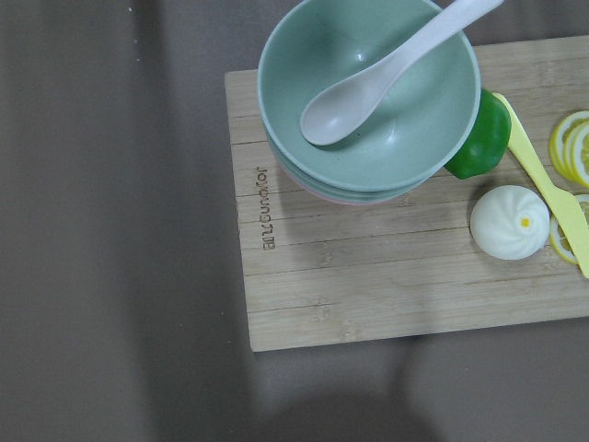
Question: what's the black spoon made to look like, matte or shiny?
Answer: spoon is white, not black; looks fairly shiny

Question: Please estimate how far pixel <566, 331> lies from the wooden board seen at <368, 277>. Roughly is fine.
Answer: 177 mm

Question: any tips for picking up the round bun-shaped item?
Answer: grip gently, it may squash

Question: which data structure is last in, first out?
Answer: a stack

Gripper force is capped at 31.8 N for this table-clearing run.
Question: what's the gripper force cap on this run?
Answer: The cap is 31.8 N.

Question: If I'm looking through this camera, how far away is pixel <283, 91>? Roughly is fine.
Answer: 290 mm

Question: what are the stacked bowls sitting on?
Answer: They're sitting on the wooden board.

Question: What's the depth of the wooden board seen at <368, 277> in this frame? Roughly is fine.
Answer: 361 mm

Question: Which is nearest the camera out of pixel <523, 172> and pixel <341, 190>?
Answer: pixel <341, 190>

